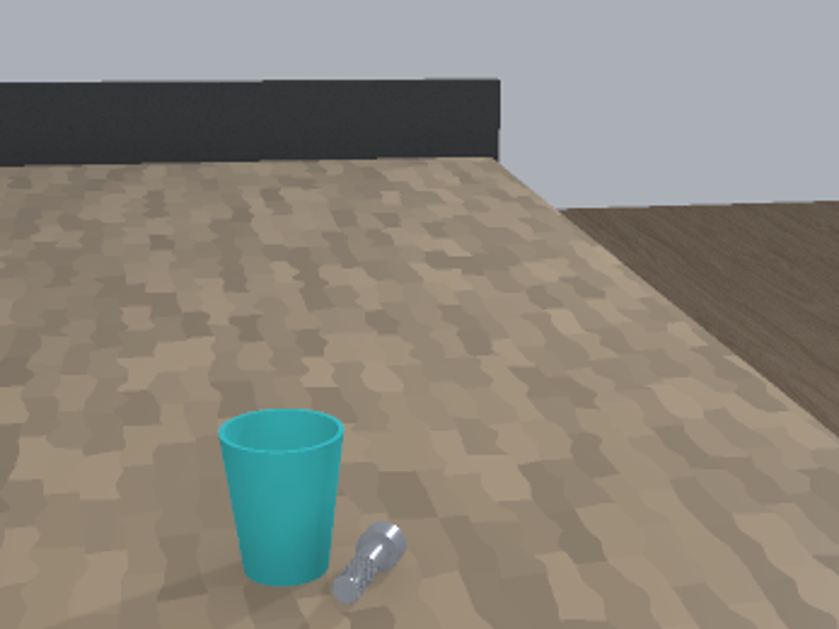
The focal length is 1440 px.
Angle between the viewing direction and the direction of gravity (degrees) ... 73
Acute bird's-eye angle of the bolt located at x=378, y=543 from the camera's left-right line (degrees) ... 72
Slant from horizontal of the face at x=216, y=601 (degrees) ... 0
